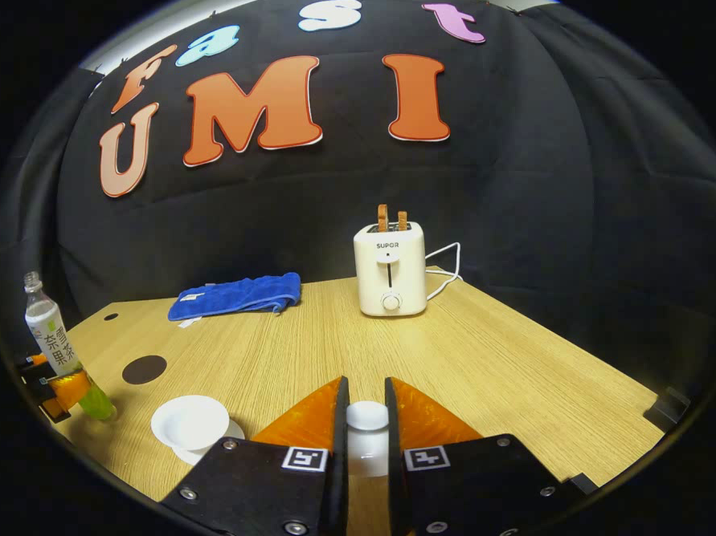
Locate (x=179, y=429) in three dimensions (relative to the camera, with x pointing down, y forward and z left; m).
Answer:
(0.143, 0.124, 0.140)

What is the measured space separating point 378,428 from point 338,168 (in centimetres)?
59.4

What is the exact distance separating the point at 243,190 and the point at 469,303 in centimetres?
58.4

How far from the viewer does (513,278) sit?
0.584m

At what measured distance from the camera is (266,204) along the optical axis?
0.589 metres

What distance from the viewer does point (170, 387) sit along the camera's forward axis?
0.249m

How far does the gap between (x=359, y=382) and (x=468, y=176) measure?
0.599 m

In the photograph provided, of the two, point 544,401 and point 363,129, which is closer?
point 544,401

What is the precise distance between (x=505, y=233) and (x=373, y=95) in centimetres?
51.7

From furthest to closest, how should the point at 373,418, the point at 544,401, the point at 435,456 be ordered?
1. the point at 544,401
2. the point at 373,418
3. the point at 435,456

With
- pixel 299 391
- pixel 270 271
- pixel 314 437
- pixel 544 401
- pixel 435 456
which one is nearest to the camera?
pixel 435 456

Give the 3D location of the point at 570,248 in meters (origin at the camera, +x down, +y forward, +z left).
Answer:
(-0.052, 0.447, -0.494)

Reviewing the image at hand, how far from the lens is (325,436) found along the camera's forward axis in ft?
0.271

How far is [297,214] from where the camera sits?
60.7 centimetres

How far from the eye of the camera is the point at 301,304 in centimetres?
55.1

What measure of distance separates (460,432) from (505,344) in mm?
265

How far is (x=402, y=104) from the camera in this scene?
50.9cm

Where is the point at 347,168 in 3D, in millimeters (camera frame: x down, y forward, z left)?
(-270, 572, 25)

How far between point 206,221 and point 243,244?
0.124m

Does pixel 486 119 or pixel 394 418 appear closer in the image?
pixel 394 418

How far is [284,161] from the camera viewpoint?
1.811 ft

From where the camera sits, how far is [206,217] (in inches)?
22.81

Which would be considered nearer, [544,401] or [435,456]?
[435,456]
